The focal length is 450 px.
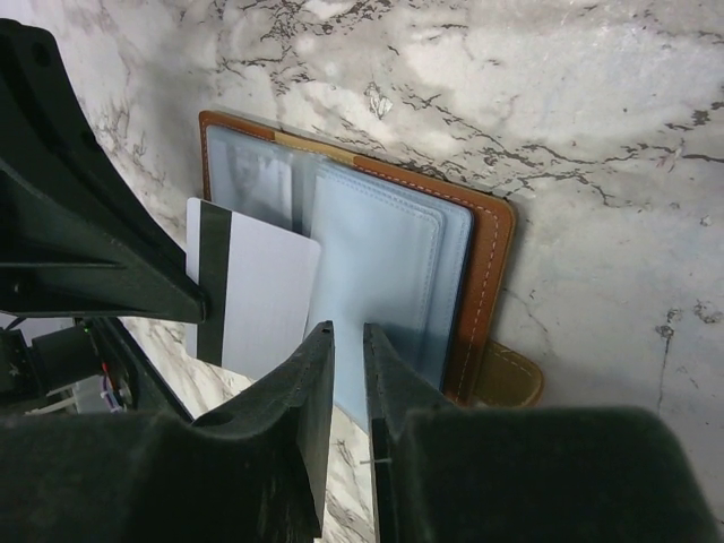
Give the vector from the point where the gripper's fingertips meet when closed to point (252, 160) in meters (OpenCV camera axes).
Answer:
(-0.039, -0.065, 0.025)

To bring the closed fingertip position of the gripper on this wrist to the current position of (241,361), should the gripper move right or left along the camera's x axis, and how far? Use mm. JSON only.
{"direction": "left", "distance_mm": 51}

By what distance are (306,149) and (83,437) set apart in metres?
0.139

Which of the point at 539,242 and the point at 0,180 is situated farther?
the point at 0,180

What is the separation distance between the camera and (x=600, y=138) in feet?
0.314

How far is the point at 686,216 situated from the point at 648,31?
0.121 feet

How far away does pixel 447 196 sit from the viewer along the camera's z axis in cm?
12.2

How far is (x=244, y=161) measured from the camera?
17.8cm

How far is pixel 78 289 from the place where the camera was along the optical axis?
0.181 meters

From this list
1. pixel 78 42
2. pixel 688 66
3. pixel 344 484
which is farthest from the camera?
pixel 78 42

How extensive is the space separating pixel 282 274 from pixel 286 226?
1.8cm

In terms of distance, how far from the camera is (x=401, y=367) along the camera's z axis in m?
0.103

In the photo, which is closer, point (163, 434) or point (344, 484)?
point (163, 434)

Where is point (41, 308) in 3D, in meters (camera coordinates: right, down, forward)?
(-0.131, 0.014, 0.177)

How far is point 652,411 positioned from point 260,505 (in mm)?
93

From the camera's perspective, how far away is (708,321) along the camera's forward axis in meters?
0.090

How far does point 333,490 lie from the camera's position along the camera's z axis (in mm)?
223

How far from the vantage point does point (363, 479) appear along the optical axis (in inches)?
7.89

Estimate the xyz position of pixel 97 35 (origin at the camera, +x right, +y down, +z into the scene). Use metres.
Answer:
(-0.176, -0.157, 0.288)

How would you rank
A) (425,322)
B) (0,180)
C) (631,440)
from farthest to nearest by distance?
(0,180), (425,322), (631,440)

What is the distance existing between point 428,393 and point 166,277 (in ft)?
0.425

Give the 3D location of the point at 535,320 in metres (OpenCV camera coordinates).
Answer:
(0.046, 0.012, 0.118)

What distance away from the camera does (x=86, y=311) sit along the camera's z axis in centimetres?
18.0

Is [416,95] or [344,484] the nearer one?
[416,95]

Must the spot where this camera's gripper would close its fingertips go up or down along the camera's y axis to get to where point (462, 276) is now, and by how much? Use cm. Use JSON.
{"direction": "up", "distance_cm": 1.9}

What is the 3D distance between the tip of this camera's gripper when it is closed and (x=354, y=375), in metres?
0.026

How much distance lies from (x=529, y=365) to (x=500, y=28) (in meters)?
0.086
